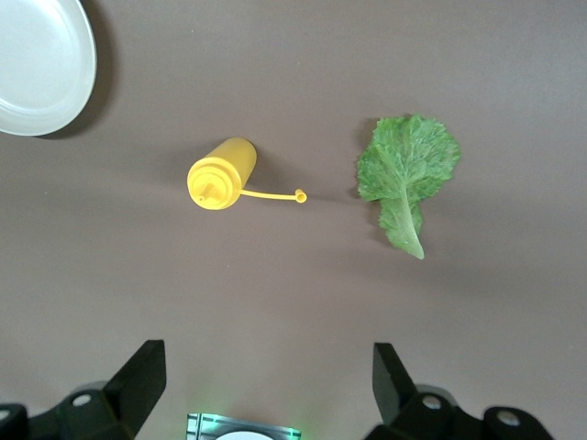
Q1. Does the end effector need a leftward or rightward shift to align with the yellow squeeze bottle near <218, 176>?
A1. left

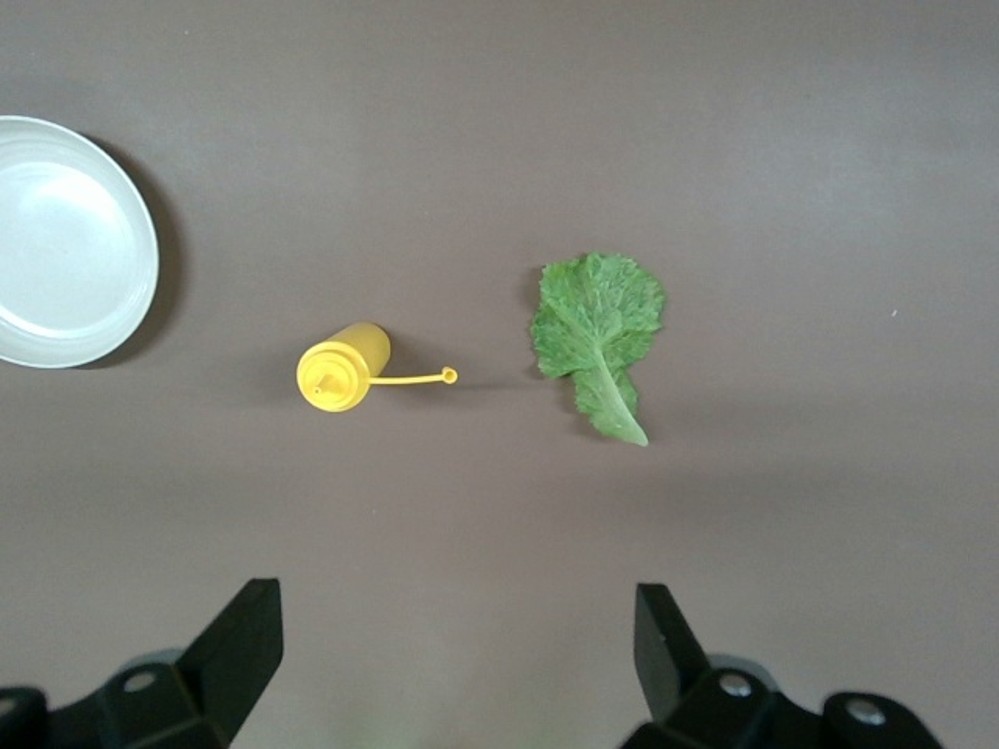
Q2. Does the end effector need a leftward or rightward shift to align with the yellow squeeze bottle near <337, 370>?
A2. left

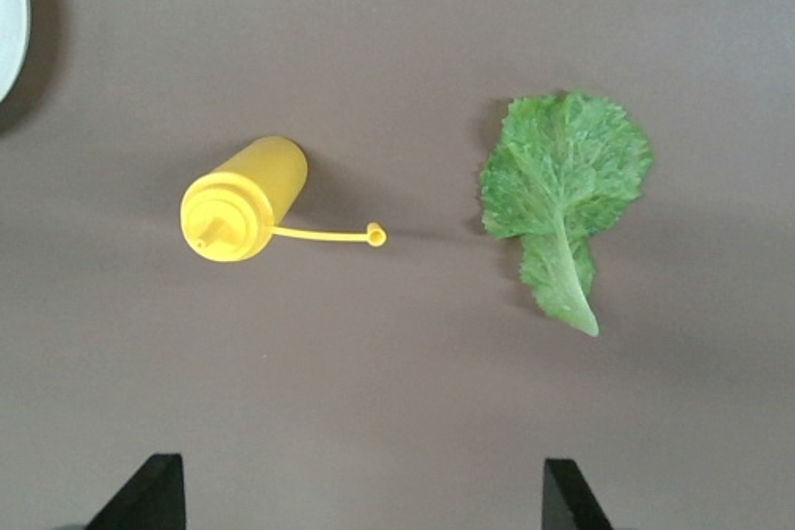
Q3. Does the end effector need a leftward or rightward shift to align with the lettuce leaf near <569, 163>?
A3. right

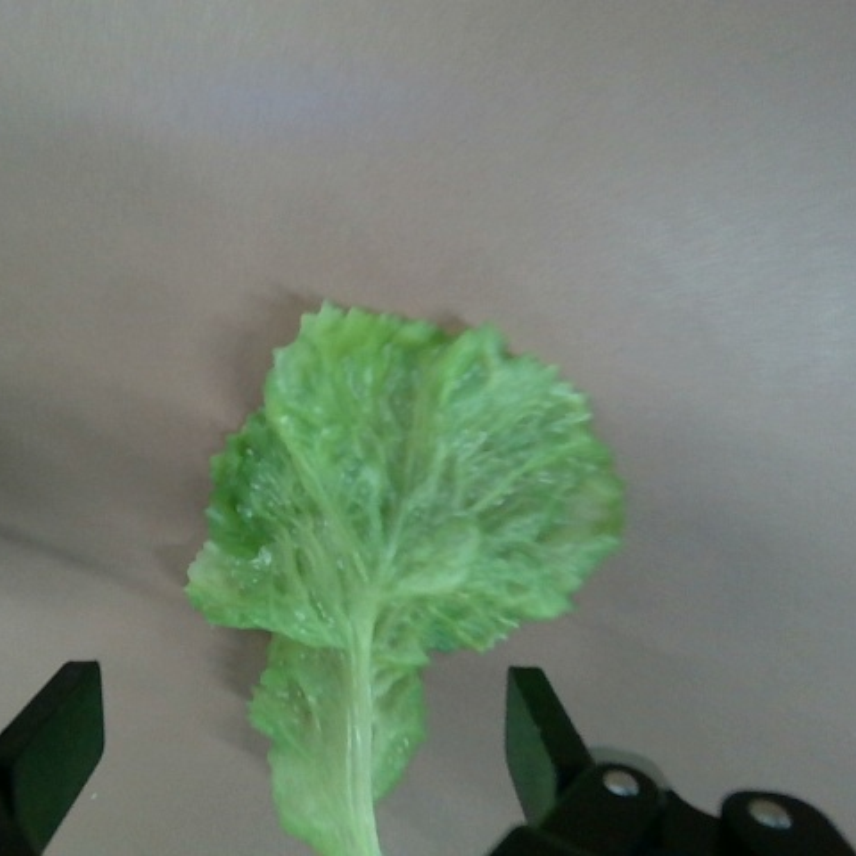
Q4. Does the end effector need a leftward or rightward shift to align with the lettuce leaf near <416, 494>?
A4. right

